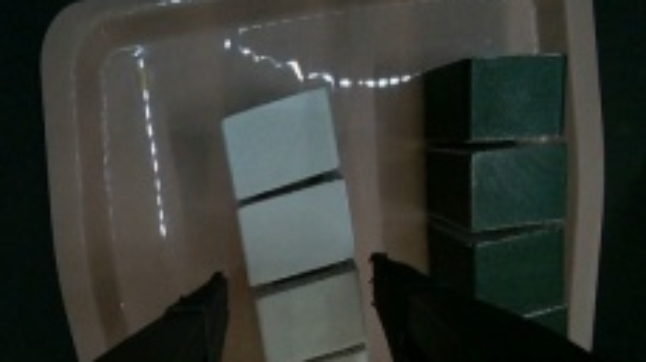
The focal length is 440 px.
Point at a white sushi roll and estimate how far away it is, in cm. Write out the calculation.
Pixel: (293, 262)
Edge pixels: (246, 247), (348, 218)
Size in pixels = sqrt((348 - 246)**2 + (247 - 218)**2) = 106 px
Real size ~ 3.3 cm
Distance from the camera = focal length * real size / size in pixels = 440 * 3.3 / 106 = 13.7 cm
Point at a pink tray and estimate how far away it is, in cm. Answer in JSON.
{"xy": [108, 195], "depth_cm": 17.1}
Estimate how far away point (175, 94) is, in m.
0.167
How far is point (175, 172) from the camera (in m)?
0.171
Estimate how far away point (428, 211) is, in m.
0.179
